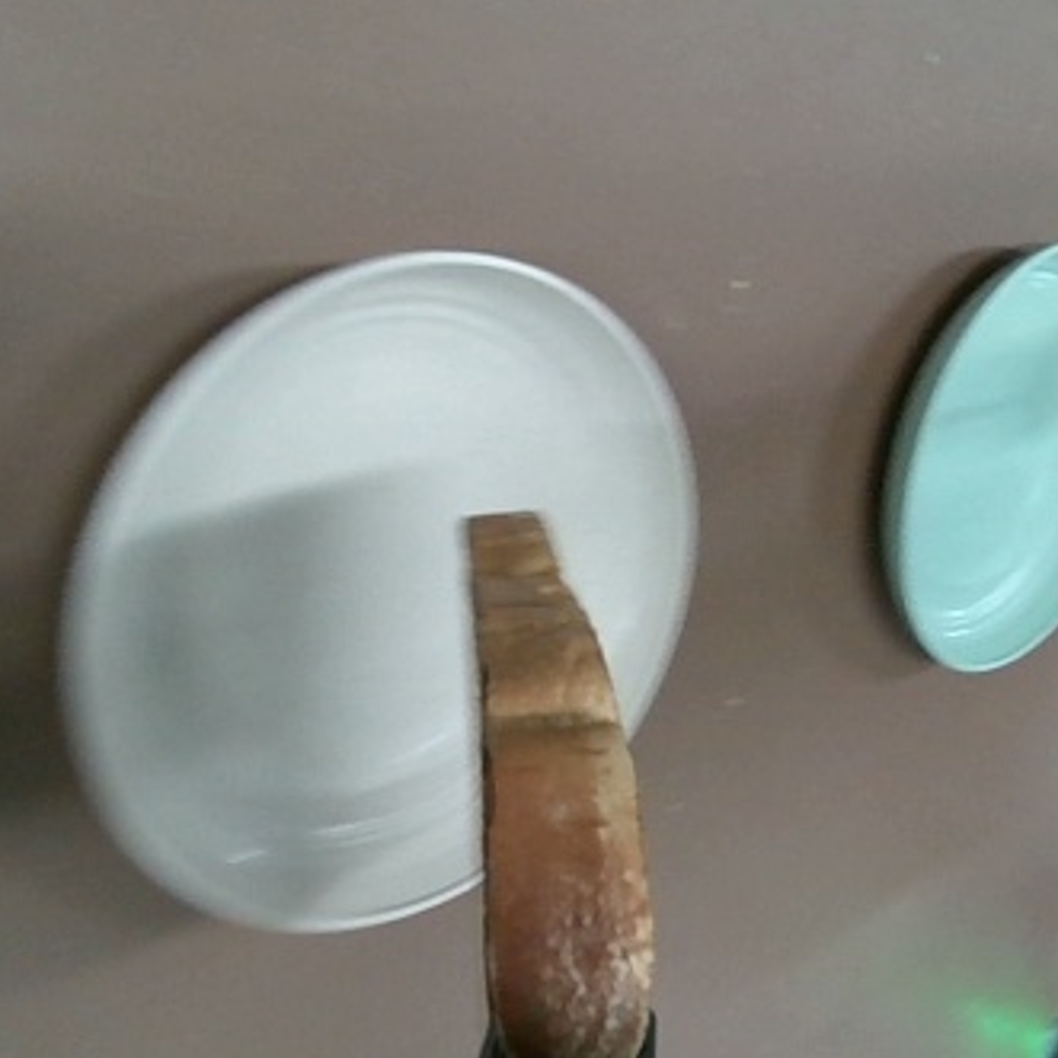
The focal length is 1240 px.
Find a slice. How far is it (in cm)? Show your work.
Location: (567, 858)
Endpoints: (484, 806), (638, 799)
Apparent span = √((638 − 484)² + (806 − 799)²) = 154 px
Physical span ≈ 1.9 cm
Depth = focal length × physical span / apparent span = 1240 × 1.9 / 154 = 15.3 cm
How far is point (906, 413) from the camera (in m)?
0.526
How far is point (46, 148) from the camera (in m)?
0.275
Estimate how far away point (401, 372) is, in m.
0.344
